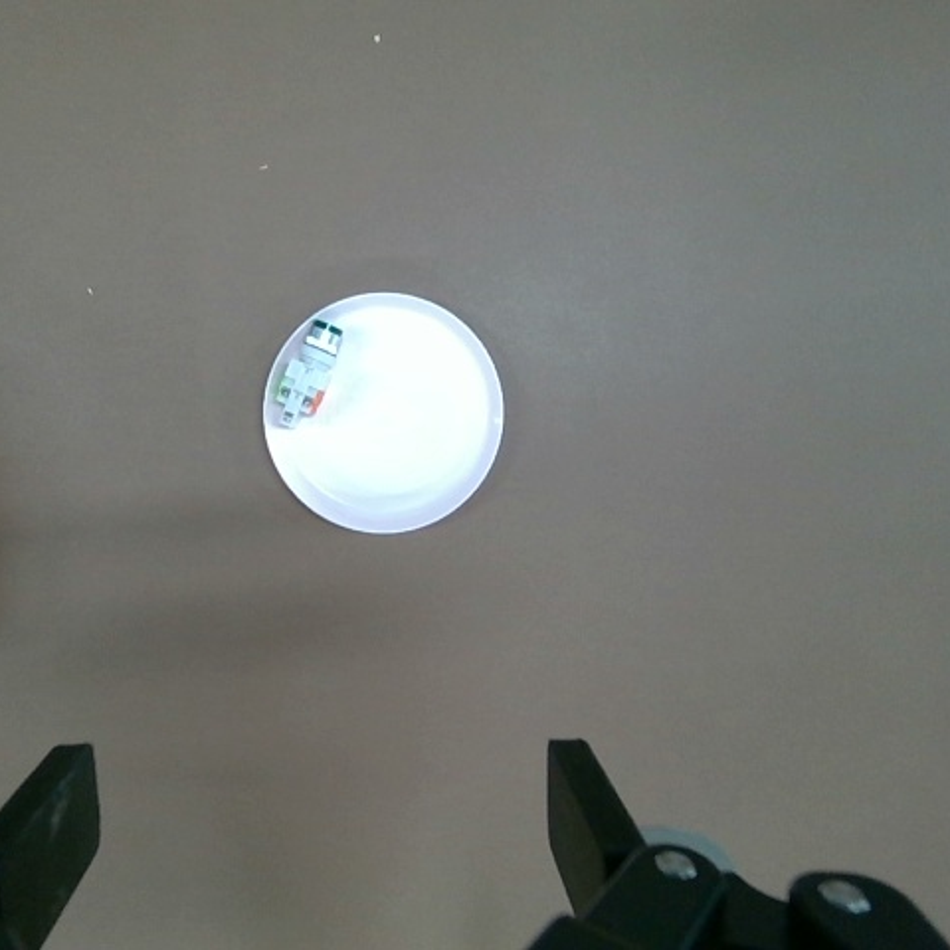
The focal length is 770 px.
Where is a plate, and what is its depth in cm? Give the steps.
Pixel: (400, 444)
Edges: (299, 497), (468, 327)
Size in pixels = √((468 − 299)² + (497 − 327)²) = 240 px
Physical size ≈ 18.5 cm
Distance = focal length × physical size ÷ size in pixels = 770 × 18.5 ÷ 240 = 59.4 cm
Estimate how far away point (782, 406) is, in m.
0.594
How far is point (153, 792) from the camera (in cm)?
64.3
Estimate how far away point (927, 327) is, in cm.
58.5
